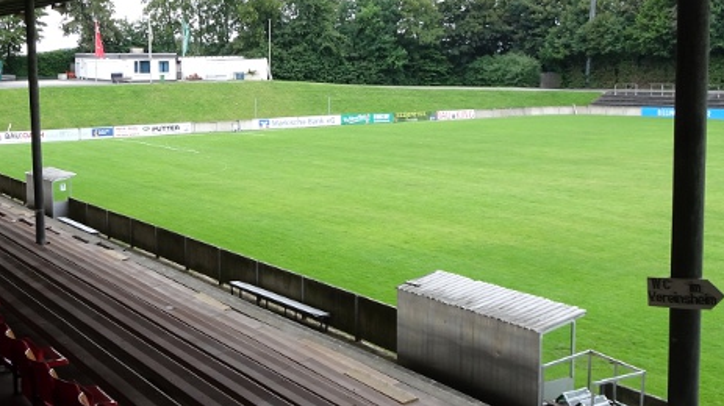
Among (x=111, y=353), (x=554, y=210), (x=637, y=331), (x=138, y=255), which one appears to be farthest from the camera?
(x=554, y=210)

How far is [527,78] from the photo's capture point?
82641mm

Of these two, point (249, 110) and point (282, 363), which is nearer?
point (282, 363)

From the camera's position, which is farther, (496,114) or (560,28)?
(560,28)

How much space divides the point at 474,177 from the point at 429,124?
85.2 ft

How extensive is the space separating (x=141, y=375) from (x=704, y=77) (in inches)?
243

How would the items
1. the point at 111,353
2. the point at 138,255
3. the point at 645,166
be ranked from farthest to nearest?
the point at 645,166 > the point at 138,255 > the point at 111,353

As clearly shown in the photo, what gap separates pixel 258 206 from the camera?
25.5 meters

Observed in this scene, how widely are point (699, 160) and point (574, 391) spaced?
213 inches

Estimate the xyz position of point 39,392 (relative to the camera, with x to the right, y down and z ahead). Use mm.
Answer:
(-2521, 1497, 6614)

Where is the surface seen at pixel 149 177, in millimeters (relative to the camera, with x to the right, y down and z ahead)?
(-7947, -955, 31891)

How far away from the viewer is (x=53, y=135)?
46.6 m

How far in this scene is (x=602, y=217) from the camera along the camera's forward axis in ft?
79.2

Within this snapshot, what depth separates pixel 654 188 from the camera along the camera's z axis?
95.8ft

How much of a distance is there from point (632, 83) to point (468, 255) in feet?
200

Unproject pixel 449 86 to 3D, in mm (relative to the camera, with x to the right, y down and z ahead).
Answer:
(7765, -10639, 81182)

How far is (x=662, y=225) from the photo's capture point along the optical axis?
23250 millimetres

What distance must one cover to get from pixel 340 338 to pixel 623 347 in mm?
4246

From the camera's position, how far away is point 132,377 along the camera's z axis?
28.7 feet

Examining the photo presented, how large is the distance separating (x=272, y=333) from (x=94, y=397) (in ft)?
19.3

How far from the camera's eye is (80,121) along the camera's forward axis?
5170cm

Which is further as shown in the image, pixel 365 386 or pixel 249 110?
pixel 249 110

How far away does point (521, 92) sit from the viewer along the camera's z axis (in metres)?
72.3
